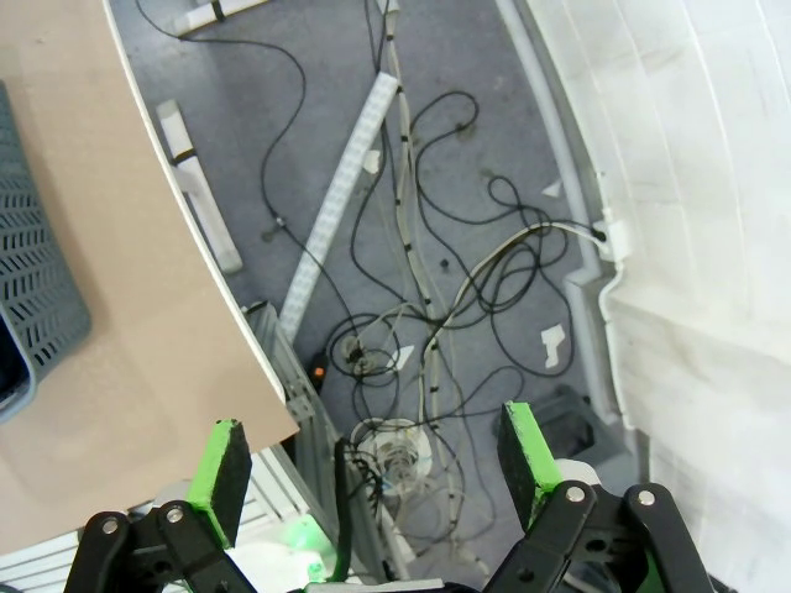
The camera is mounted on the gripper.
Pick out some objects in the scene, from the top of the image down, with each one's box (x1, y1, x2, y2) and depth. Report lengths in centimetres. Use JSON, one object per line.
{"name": "white plastic bar", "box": [279, 73, 398, 342], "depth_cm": 116.7}
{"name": "gray plastic basket", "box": [0, 80, 90, 423], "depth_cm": 26.0}
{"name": "white plastic bar", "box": [157, 100, 242, 274], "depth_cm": 114.3}
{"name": "white cable", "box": [373, 184, 410, 295], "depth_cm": 127.5}
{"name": "white cable", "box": [598, 261, 634, 430], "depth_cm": 138.5}
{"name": "white cable spool", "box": [352, 419, 433, 498], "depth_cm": 137.1}
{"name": "black cable", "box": [328, 439, 353, 582], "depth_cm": 59.0}

